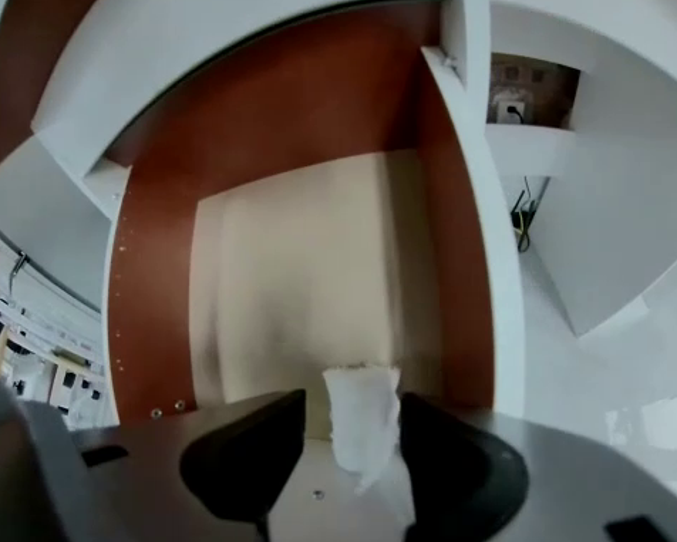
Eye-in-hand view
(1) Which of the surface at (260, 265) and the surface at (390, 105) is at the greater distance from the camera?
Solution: surface at (260, 265)
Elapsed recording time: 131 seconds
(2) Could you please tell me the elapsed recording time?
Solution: 131 seconds
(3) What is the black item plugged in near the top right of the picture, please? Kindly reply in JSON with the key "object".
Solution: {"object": "electrical plug"}
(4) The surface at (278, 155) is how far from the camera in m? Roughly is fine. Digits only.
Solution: 0.19
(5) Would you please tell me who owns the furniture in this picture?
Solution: I can't tell from the photo who owns it.
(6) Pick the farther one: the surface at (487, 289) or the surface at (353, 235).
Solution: surface at (353, 235)
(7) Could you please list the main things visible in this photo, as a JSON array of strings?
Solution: ["reddish-brown and white cabinet or box-like compartment", "beige panel", "black gripper fingers", "crumpled white tissue-like item", "white wall outlet with a black plug", "dark cables", "white panels", "light-coloured floor"]
